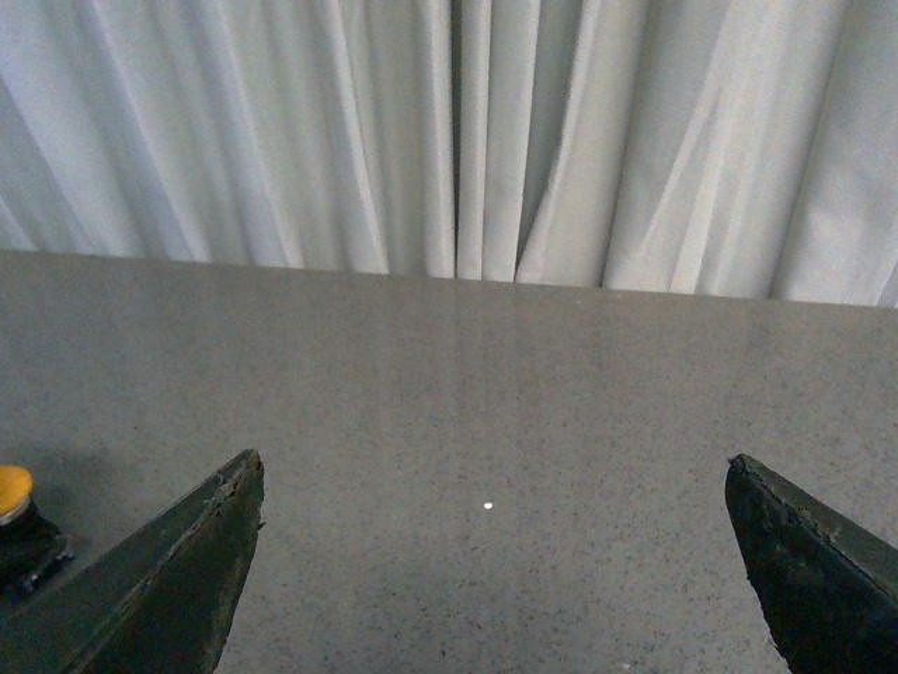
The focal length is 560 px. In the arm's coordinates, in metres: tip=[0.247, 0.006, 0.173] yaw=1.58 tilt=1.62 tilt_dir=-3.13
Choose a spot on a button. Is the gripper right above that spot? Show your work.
Button: pixel (13, 490)
Where the gripper would land: below the image
Gap right in the image: about -0.272 m
Gap up in the image: about 0.173 m
Image right, in the arm's axes = (cos(yaw), sin(yaw)) = (cos(1.58), sin(1.58)) = (-0.009, 1.000)
Image up, in the arm's axes = (-sin(yaw), cos(yaw)) = (-1.000, -0.009)
Move = gap right * image right + gap up * image up = -0.272 * (-0.009, 1.000) + 0.173 * (-1.000, -0.009) = (-0.171, -0.274) m
Goal = tip + move = (0.247, 0.006) + (-0.171, -0.274) = (0.076, -0.268) m
Length of the move = sqrt((-0.171)^2 + (-0.274)^2) = 0.323 m
Lined up (within 0.02 m)? 0.323 >= 0.02, so no
